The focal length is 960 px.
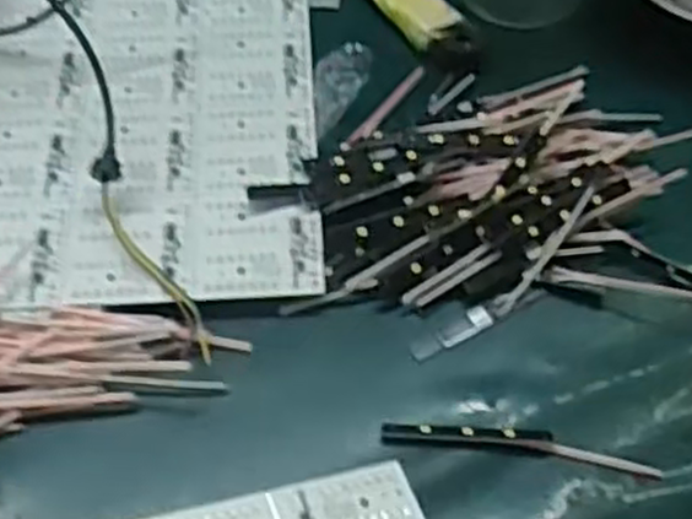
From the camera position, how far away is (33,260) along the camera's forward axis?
0.423 metres

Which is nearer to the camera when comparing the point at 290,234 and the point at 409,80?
the point at 290,234

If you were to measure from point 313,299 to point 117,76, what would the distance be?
0.165 meters

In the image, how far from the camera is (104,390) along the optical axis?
0.393 meters

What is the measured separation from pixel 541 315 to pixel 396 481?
4.03 inches

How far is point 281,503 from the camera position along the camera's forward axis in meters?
0.355

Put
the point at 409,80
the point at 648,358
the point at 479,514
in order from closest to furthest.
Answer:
1. the point at 479,514
2. the point at 648,358
3. the point at 409,80

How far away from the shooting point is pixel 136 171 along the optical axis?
17.81 inches

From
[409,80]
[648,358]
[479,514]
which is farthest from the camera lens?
[409,80]

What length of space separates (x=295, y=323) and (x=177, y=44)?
0.572 feet

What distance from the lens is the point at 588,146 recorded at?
0.457 meters

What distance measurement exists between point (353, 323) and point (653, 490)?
0.462ft

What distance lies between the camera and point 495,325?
423mm

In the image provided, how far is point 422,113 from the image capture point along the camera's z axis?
1.583 ft

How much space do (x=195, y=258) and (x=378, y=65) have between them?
157mm

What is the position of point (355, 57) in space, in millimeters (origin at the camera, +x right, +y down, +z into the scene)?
(4, -99, 468)

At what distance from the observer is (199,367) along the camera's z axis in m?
0.400

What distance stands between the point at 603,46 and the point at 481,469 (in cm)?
25.9

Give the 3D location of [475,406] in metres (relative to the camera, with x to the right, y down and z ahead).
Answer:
(0.054, 0.061, 0.401)

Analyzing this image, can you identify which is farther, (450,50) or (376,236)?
(450,50)

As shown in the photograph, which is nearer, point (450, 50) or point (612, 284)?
point (612, 284)

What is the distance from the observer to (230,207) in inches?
17.41

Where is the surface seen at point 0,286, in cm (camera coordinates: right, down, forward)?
(-14.9, 1.2, 41.3)
